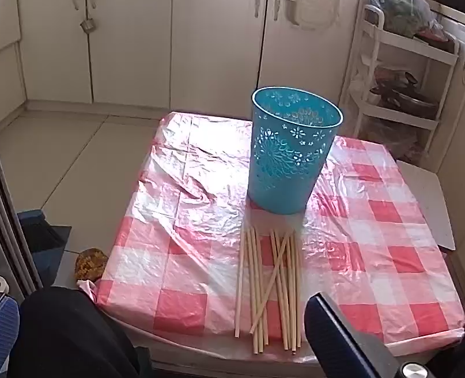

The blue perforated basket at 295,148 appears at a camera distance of 46.3 centimeters.
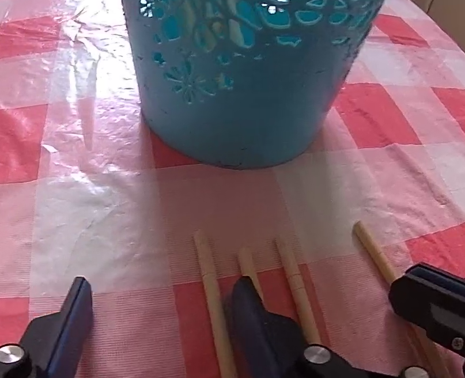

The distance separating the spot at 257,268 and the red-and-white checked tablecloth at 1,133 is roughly 14.5 centimeters.
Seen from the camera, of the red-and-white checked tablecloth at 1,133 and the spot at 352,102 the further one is the spot at 352,102.
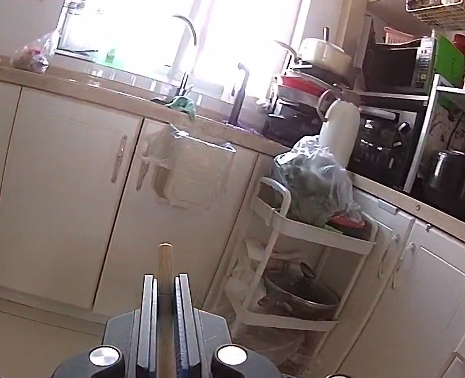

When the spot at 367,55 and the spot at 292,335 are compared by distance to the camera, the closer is the spot at 292,335.
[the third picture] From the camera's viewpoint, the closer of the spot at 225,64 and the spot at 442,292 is the spot at 442,292.
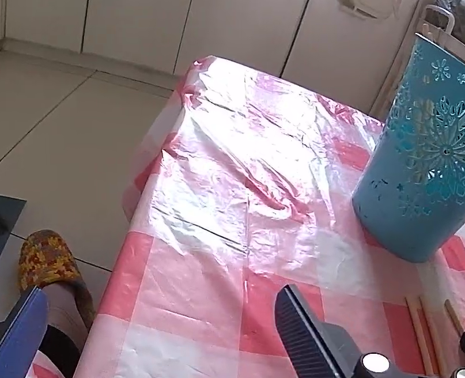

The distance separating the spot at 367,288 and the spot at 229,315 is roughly 11.4 centimeters.
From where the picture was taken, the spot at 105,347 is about 13.8 centimeters away.
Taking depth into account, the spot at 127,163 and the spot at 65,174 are 17.5 centimeters apart.
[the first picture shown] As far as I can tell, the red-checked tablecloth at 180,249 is 45.1 centimeters from the camera.
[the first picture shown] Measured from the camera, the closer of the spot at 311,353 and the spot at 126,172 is the spot at 311,353.
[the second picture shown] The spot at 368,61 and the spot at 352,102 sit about 6.4 centimeters from each other.
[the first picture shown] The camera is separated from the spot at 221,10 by 128.3 centimeters.
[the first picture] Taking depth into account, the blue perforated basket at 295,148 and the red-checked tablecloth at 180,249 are 20.0 centimeters apart.
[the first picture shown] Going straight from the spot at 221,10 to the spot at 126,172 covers 74.3 centimeters.
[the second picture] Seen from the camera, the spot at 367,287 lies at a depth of 13.9 centimeters.
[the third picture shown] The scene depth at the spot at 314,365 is 109.2 centimeters.
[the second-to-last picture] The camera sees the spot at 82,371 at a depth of 6.7 centimeters.
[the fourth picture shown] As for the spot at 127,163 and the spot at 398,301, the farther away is the spot at 127,163.
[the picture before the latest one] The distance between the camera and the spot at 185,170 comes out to 91.0 centimeters.
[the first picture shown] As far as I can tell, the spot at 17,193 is 110.1 centimeters from the camera.
